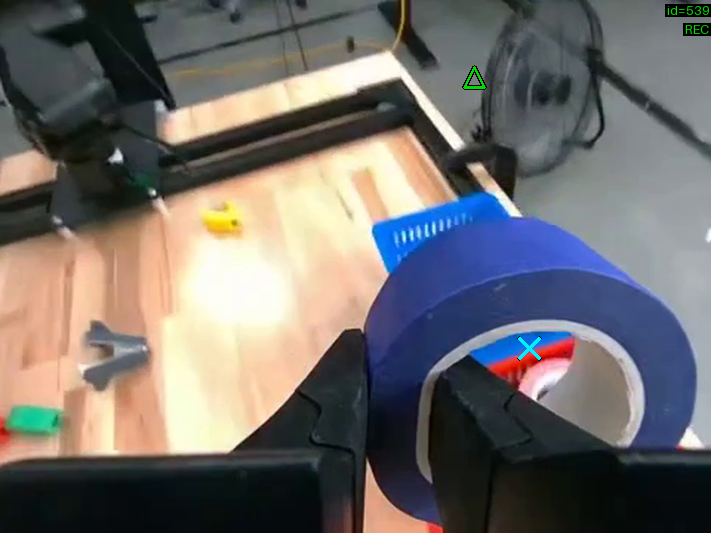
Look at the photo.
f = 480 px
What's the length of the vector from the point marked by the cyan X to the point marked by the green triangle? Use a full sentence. A string stretched from the point marked by the cyan X to the point marked by the green triangle would measure 220.6 cm.
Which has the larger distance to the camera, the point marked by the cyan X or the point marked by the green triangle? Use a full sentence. Comparing the point marked by the cyan X with the point marked by the green triangle, the object at greater depth is the point marked by the green triangle.
